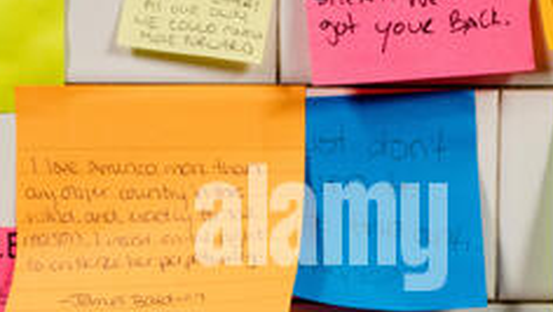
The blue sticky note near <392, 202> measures 75 mm across.
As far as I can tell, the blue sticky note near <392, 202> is 409 mm from the camera.
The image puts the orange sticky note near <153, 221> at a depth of 409 mm.
